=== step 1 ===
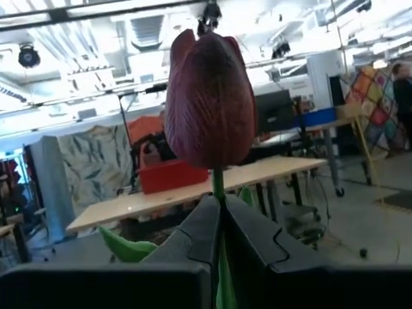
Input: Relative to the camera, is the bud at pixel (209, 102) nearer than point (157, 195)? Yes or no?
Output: Yes
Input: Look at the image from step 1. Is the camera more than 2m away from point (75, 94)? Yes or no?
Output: Yes
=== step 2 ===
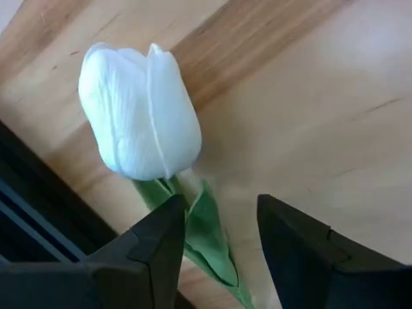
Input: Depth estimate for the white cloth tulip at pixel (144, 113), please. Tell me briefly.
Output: Approximately 0.08m.
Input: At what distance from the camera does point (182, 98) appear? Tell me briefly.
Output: It's 0.08m away.
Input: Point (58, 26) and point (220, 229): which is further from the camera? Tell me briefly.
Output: Point (220, 229), I'd say.
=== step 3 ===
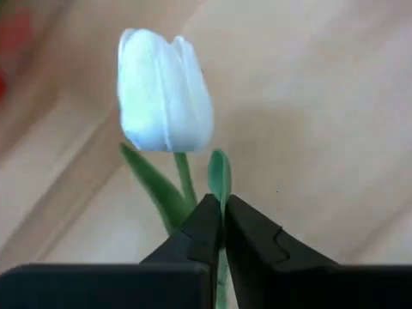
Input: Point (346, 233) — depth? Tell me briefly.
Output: Around 0.17m.
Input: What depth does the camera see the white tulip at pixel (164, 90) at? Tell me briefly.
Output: Somewhere near 0.09m.
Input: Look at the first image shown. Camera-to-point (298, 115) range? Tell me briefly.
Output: That's 2.98m.
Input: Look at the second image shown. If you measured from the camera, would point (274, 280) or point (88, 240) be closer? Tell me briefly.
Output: That would be point (274, 280).
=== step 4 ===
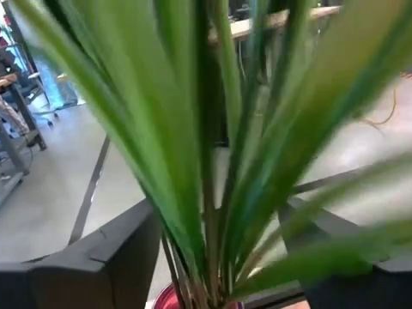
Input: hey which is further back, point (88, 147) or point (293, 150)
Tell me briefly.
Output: Point (88, 147), I'd say.
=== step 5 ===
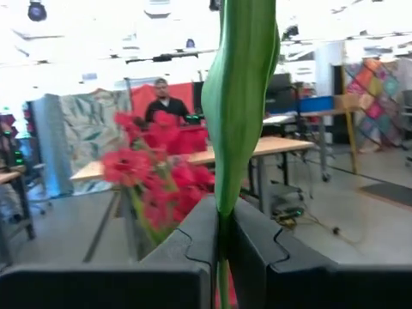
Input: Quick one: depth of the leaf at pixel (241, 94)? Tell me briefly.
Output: It's roughly 0.08m from the lens.
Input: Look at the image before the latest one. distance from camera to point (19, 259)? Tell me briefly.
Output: The depth is 1.53m.
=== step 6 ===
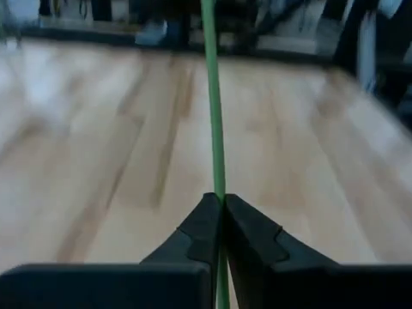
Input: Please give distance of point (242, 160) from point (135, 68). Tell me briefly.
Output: ~0.30m
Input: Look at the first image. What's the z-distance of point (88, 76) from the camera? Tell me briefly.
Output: Roughly 4.67m from the viewpoint.
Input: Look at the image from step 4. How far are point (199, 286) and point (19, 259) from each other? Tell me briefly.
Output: Roughly 1.87m in a straight line.
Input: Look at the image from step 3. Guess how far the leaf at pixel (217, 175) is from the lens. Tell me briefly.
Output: The leaf at pixel (217, 175) sits about 0.15m away.
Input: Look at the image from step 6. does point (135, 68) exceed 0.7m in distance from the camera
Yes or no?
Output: No
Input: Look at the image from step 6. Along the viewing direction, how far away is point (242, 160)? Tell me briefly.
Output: That's 0.31m.
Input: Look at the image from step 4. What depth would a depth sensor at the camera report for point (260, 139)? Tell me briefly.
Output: I'd say 0.08m.
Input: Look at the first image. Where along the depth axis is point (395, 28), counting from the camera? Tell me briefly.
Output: 4.97m or so.
